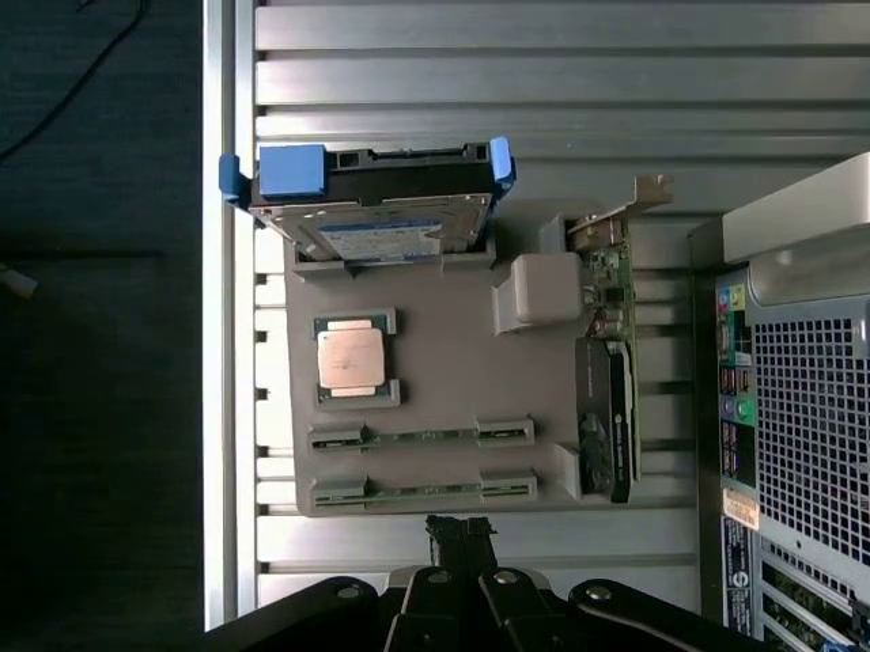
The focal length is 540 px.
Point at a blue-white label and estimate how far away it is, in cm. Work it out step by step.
Location: (397, 241)
Opposite edges: (330, 244), (437, 238)
Apparent span = sqrt((437 - 330)**2 + (244 - 238)**2) = 107 px
Real span ~ 5.8 cm
Depth = focal length * real span / apparent span = 540 * 5.8 / 107 = 29.3 cm
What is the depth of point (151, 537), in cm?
118.5
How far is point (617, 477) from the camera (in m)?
0.290
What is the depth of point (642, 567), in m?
0.367
